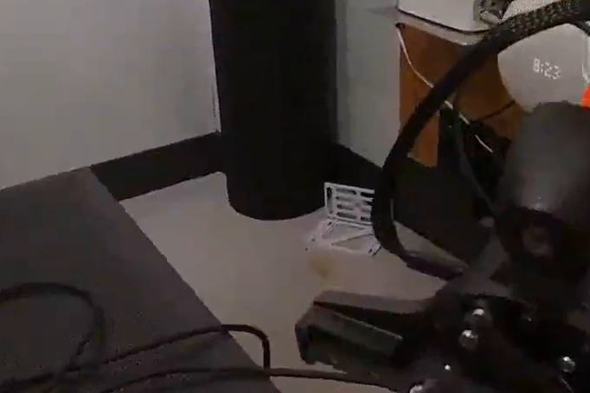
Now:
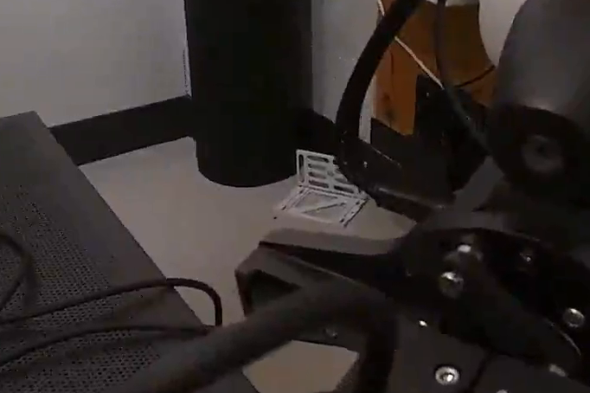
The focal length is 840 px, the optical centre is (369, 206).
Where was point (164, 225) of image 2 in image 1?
[205, 262]
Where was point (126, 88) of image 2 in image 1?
[159, 127]
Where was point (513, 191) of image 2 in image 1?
[516, 267]
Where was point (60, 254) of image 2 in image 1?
[126, 303]
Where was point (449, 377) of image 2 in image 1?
out of view
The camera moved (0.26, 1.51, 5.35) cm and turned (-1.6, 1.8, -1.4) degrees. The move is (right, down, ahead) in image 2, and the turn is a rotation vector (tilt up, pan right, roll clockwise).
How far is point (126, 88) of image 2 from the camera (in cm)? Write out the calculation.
In image 1: (159, 127)
Lens distortion: small
Corrected for the turn = (159, 127) rotated by (1.6, -1.8, 1.4) degrees = (132, 97)
Disparity in y = 97 - 88 = 9 px, too small to triangulate
Depth by eye: about 191.9 cm
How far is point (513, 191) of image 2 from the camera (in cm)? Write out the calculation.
In image 1: (516, 267)
Lens distortion: small
Corrected for the turn = (516, 267) rotated by (1.6, -1.8, 1.4) degrees = (487, 246)
Disparity in y = 246 - 191 = 55 px
Pixels from centre = 246 - 206 = 40 px
Depth = (focal length * move down - pixels from centre * move ahead) / disparity = (840 * 1.51 - 40 * 5.35) / 55 = (1268.4 - 214) / 55 = 1054.4 / 55 = 19.2 cm
